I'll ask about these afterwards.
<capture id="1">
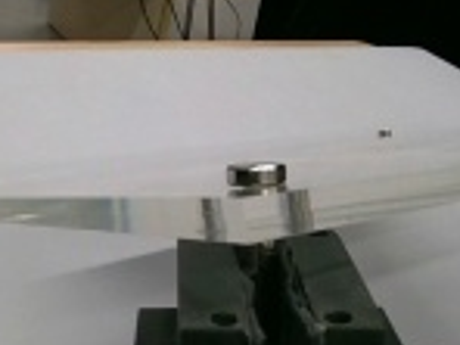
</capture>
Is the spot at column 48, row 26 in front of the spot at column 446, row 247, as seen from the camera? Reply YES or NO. NO
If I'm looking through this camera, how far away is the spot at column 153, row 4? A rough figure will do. 163 cm
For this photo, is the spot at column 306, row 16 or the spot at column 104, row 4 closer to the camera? the spot at column 306, row 16
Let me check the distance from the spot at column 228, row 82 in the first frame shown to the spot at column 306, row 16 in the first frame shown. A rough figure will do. 103 cm
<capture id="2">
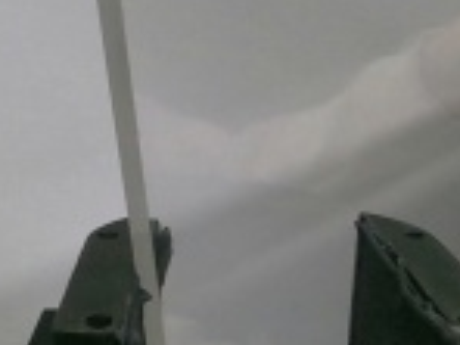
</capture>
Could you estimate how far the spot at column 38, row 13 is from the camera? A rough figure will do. 24 cm
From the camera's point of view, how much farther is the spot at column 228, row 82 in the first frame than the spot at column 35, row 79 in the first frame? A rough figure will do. 7 cm
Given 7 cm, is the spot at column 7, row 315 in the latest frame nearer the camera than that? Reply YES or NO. NO
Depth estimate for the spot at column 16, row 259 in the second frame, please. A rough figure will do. 17 cm
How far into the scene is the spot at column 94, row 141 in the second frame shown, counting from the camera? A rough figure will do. 21 cm
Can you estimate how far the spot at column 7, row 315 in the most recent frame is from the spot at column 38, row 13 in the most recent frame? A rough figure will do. 13 cm
